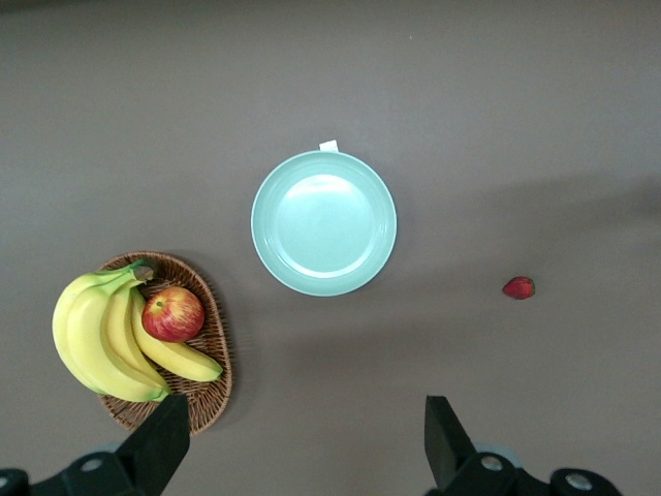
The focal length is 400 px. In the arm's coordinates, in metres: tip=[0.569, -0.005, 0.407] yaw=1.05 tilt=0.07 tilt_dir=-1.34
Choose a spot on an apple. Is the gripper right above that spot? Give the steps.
Apple: at (172, 314)
Spot straight below the gripper: (340, 258)
Error right in the image ~ -0.217 m
Error up in the image ~ -0.061 m
Image right, in the arm's axes = (cos(yaw), sin(yaw)) = (cos(1.05), sin(1.05)) = (0.498, 0.867)
Image up, in the arm's axes = (-sin(yaw), cos(yaw)) = (-0.867, 0.498)
Move = error right * image right + error up * image up = -0.217 * (0.498, 0.867) + (-0.061) * (-0.867, 0.498) = (-0.055, -0.219) m
Target = tip + move = (0.569, -0.005) + (-0.055, -0.219) = (0.514, -0.224) m
Distance to move = sqrt((-0.055)**2 + (-0.219)**2) = 0.226 m
Lined up (within 0.02 m)? 0.226 >= 0.02, so no
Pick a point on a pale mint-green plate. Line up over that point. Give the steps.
Pale mint-green plate: at (324, 217)
Spot straight below the gripper: (340, 258)
Error right in the image ~ -0.020 m
Error up in the image ~ 0.058 m
Image right, in the arm's axes = (cos(yaw), sin(yaw)) = (cos(1.05), sin(1.05)) = (0.498, 0.867)
Image up, in the arm's axes = (-sin(yaw), cos(yaw)) = (-0.867, 0.498)
Move = error right * image right + error up * image up = -0.020 * (0.498, 0.867) + 0.058 * (-0.867, 0.498) = (-0.060, 0.012) m
Target = tip + move = (0.569, -0.005) + (-0.060, 0.012) = (0.509, 0.007) m
Distance to move = sqrt((-0.060)**2 + 0.012**2) = 0.061 m
Lined up to begin with (within 0.02 m)? 0.061 >= 0.02, so no
